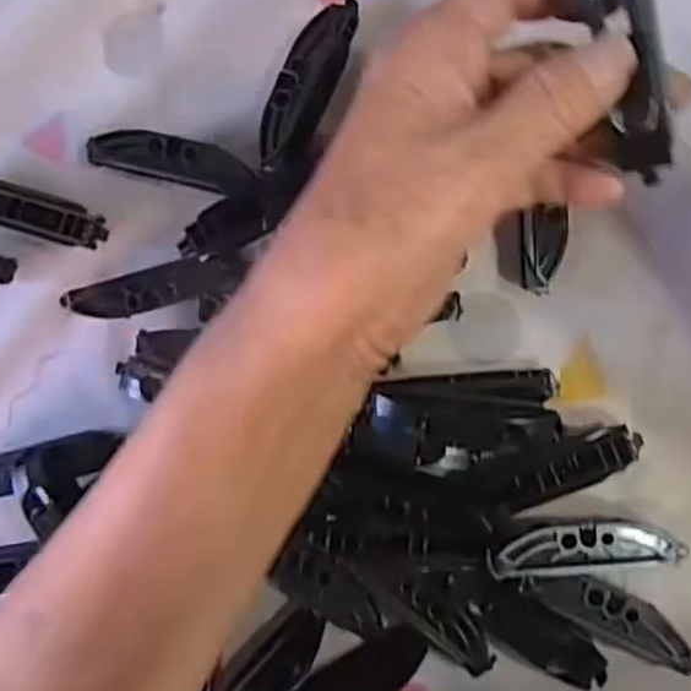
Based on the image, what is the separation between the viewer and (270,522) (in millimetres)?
269

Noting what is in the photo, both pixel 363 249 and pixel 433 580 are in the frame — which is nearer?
pixel 363 249

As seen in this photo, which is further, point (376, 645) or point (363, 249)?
point (376, 645)

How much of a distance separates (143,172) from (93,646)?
0.197 metres

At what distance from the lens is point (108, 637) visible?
0.831 feet

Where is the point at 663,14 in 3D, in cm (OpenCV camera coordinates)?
(13.2, -13.8, 31.6)

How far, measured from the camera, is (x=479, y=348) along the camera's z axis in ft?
1.141

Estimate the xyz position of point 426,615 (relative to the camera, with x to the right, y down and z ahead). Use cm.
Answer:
(3.5, 11.4, 34.9)

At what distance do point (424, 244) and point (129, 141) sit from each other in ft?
0.623

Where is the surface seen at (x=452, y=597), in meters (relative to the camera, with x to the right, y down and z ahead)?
(0.046, 0.107, 0.351)

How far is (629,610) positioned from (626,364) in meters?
0.101

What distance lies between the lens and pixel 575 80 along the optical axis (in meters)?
0.214

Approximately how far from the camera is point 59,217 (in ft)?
1.176

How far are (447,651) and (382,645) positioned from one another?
0.029m

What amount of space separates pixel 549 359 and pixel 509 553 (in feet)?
0.269

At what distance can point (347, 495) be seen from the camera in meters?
0.343

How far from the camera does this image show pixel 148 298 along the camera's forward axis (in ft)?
1.175

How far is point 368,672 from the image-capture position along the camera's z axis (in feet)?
1.175

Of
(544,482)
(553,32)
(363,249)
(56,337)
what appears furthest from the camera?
(56,337)

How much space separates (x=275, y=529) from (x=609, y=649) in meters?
0.165

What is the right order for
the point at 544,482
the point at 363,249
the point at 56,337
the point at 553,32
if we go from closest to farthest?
the point at 363,249 → the point at 553,32 → the point at 544,482 → the point at 56,337

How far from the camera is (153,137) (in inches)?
13.86

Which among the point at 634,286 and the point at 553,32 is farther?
the point at 634,286
